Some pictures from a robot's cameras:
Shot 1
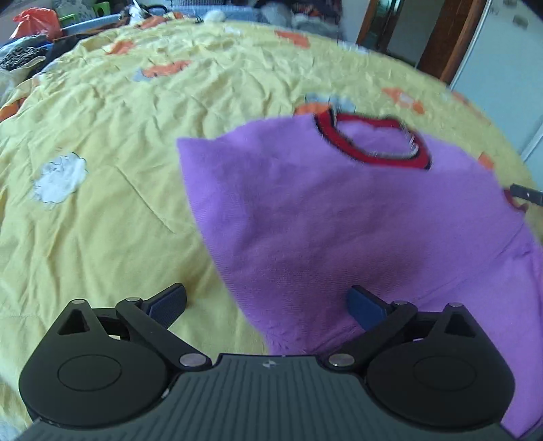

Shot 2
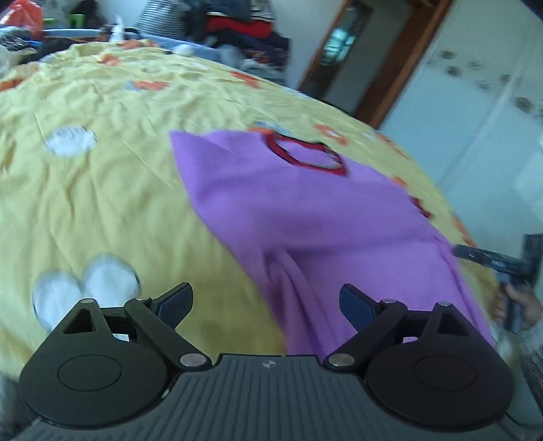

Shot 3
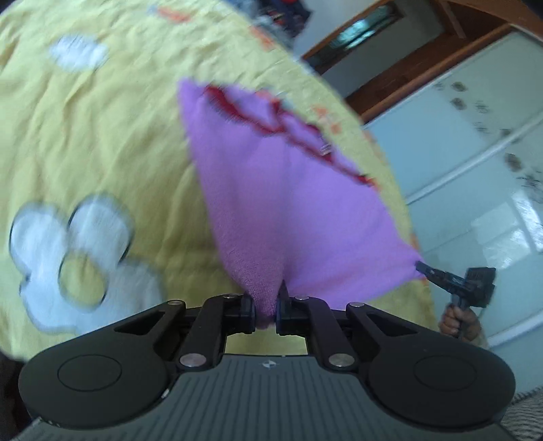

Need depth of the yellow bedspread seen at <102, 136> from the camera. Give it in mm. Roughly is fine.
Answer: Maybe 151 mm.
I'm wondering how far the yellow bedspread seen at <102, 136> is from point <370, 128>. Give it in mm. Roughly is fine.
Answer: Estimated: 1805 mm.
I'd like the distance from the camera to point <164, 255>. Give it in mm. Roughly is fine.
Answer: Point <164, 255> sits about 157 mm away.
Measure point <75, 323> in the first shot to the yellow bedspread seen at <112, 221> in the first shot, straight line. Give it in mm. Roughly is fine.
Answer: 120 mm or so.
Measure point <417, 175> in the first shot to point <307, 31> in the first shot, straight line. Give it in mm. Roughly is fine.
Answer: It's about 1988 mm.
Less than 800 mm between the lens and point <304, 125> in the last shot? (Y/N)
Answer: Y
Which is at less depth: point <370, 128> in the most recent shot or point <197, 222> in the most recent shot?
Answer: Point <197, 222> in the most recent shot is nearer.
